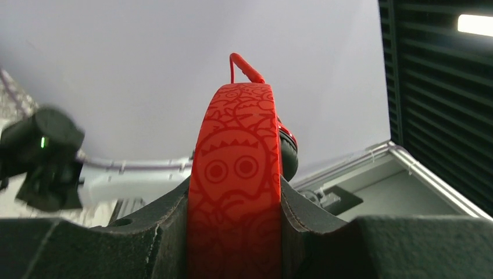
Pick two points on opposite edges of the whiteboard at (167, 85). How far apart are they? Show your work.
Physical span ~ 103.1 cm
Opposite edges: (21, 85), (385, 85)
Span in pixels = 385 - 21 = 364 px
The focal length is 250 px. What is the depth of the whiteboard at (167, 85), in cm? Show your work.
Distance = focal length * physical span / span in pixels = 250 * 103.1 / 364 = 70.8 cm
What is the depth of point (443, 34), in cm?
186.6
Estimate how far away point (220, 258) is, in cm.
9.1
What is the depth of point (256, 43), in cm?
68.6
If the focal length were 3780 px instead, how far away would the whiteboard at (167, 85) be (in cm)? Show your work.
Distance = focal length * physical span / span in pixels = 3780 * 103.1 / 364 = 1070.7 cm
